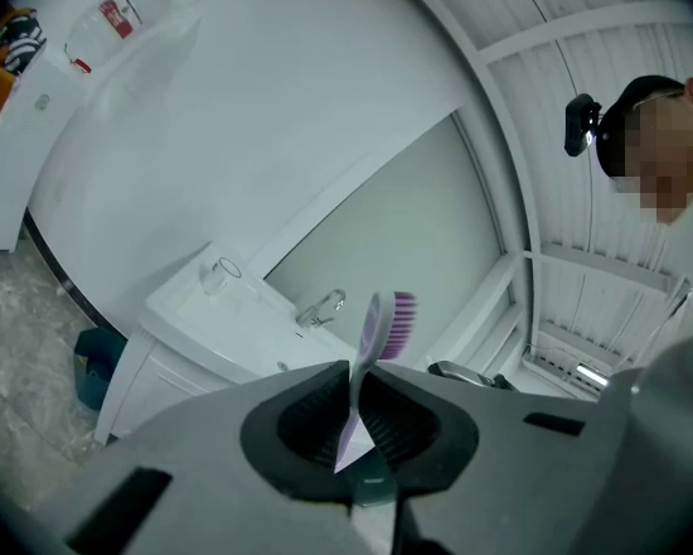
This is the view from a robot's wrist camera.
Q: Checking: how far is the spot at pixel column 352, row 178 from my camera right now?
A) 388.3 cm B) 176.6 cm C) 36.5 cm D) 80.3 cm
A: D
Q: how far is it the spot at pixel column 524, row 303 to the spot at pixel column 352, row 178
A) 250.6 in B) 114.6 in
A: B
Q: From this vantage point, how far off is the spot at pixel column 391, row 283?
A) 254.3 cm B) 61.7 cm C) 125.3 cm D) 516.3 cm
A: C
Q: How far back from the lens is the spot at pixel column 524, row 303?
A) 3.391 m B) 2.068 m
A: B
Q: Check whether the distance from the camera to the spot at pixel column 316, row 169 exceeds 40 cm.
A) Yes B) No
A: A
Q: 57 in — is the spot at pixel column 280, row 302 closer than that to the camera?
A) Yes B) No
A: A
